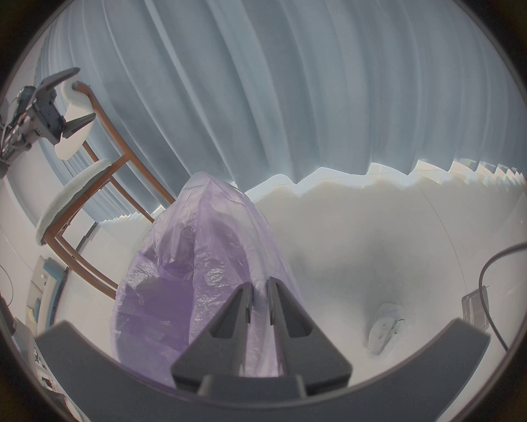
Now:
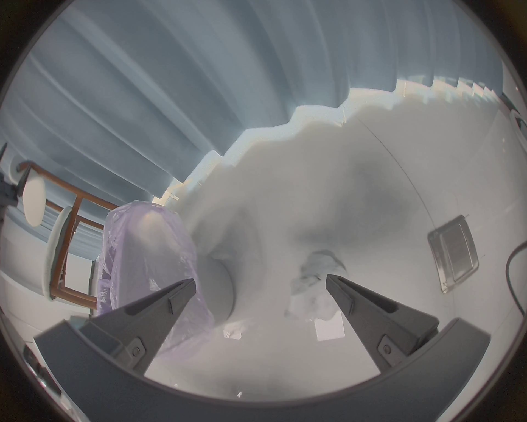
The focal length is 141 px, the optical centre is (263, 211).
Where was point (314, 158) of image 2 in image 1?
[388, 214]
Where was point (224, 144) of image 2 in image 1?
[301, 173]
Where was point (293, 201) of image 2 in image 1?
[370, 248]
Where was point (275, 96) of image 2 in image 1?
[367, 149]
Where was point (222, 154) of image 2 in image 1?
[296, 182]
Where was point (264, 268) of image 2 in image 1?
[335, 307]
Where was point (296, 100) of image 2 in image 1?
[375, 157]
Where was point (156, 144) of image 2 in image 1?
[235, 146]
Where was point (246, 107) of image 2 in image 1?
[335, 148]
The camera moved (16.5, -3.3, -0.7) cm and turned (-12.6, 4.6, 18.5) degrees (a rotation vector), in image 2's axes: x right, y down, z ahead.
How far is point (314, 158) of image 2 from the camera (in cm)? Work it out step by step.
In image 1: (388, 214)
Lens distortion: too large to triangulate
Estimated depth: about 31.7 cm
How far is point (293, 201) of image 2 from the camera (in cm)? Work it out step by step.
In image 1: (370, 248)
Lens distortion: too large to triangulate
Estimated depth: about 30.4 cm
